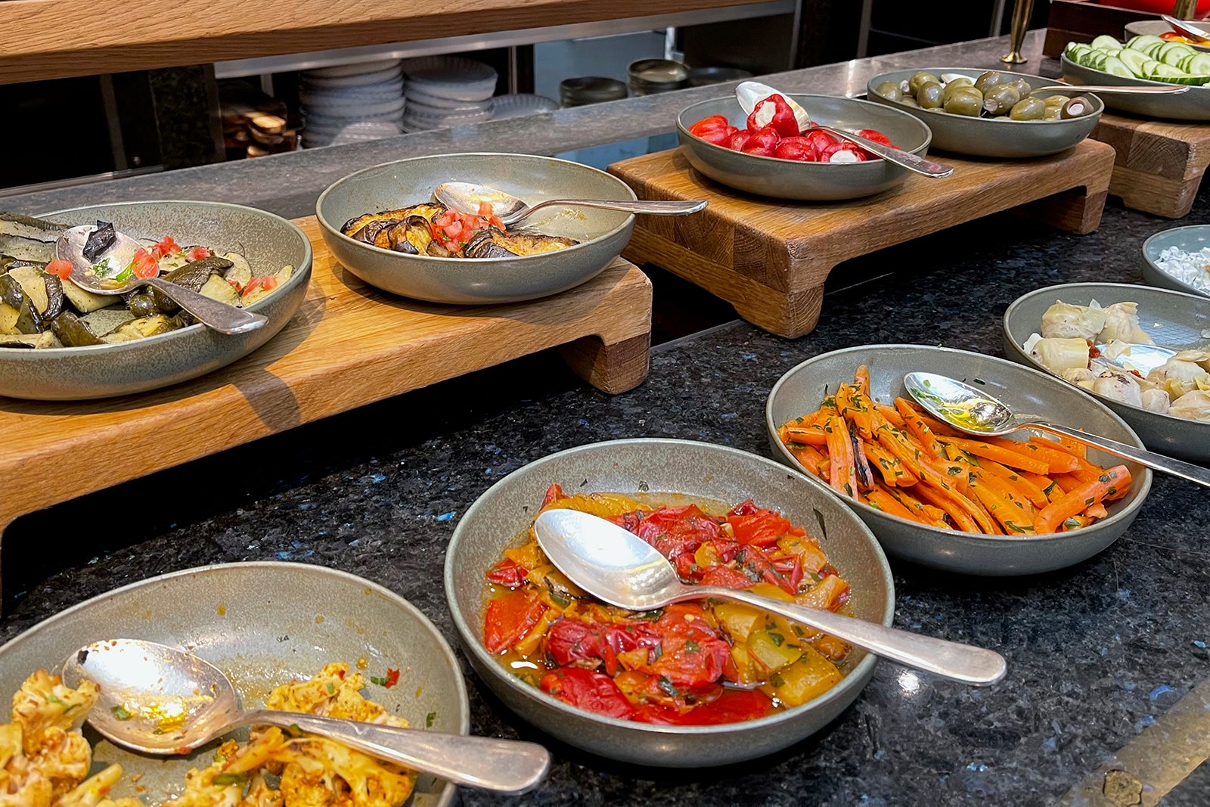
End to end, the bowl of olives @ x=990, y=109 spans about 209 millimetres.
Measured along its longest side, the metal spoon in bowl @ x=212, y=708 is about 247 millimetres.
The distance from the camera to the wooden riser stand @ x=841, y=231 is 1146 millimetres.
